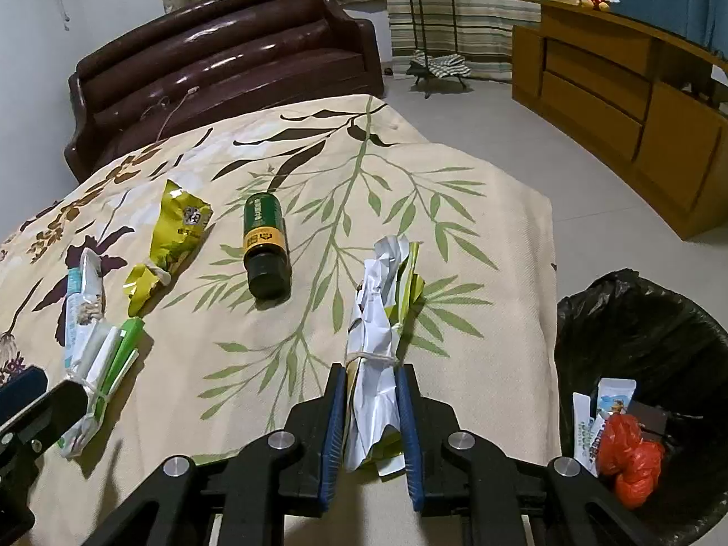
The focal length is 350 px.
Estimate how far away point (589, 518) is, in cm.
5.2
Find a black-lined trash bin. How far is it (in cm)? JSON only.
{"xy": [625, 326], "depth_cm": 27.4}
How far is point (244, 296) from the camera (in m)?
0.173
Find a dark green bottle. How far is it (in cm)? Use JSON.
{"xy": [266, 256], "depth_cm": 16.6}
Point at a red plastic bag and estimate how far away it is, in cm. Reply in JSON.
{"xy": [622, 435], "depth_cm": 22.4}
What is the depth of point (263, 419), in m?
0.128
